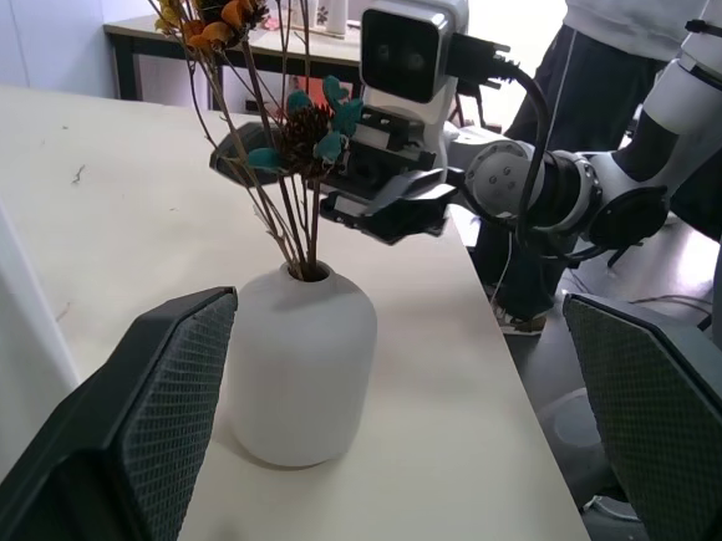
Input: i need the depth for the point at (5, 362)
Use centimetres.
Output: Roughly 18.9 cm
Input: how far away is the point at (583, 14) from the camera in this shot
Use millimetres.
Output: Roughly 1006 mm
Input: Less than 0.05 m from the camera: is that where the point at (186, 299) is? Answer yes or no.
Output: No
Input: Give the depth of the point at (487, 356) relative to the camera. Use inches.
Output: Roughly 13.1 in
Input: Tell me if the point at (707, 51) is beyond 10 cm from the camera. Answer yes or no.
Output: Yes
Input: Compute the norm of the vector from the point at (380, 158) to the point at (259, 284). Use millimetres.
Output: Roughly 83 mm
